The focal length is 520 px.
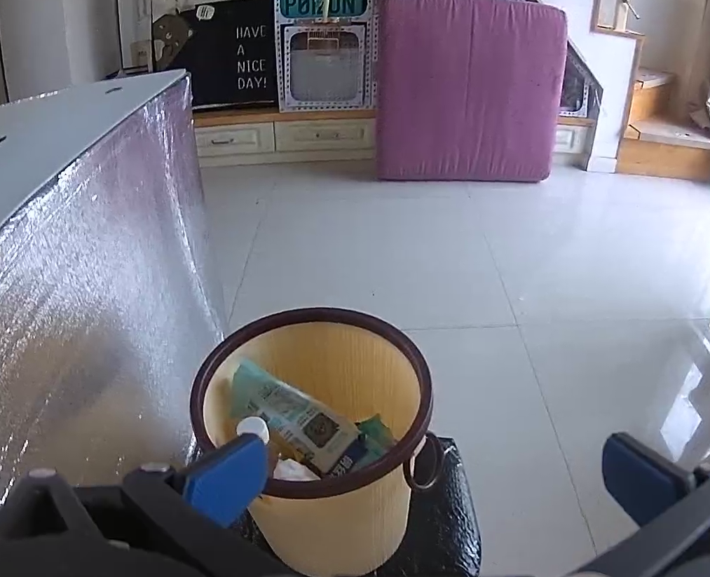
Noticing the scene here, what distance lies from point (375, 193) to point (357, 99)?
1.511 ft

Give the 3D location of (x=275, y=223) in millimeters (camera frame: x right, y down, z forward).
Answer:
(-294, -238, 1901)

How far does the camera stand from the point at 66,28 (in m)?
1.957

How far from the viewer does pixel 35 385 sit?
36.5 cm

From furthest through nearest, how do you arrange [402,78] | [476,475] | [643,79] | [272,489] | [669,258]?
[643,79], [402,78], [669,258], [476,475], [272,489]

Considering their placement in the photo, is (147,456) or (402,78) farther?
(402,78)

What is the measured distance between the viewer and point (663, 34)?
7.465 feet

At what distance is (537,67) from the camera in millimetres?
1857

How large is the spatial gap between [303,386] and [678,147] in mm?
2383

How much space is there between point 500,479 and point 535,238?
102.0cm

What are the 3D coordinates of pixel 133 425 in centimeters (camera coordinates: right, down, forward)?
(-25.2, 14.8, 53.3)

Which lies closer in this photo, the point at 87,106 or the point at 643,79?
the point at 87,106

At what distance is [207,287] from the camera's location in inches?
31.79

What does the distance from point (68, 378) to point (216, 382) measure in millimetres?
183

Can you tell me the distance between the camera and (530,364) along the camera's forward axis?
4.156ft

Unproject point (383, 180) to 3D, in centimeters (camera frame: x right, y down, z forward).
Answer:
(11.2, -45.5, 217.6)

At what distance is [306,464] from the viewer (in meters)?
0.562

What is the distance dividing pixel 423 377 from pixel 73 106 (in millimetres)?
584

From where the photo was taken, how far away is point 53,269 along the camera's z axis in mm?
397

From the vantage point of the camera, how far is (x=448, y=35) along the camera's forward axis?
1.813 metres

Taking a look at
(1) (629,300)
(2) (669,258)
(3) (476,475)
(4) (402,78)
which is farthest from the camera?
(4) (402,78)

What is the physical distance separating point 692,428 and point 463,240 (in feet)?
3.244

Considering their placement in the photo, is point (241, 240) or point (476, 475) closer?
point (476, 475)
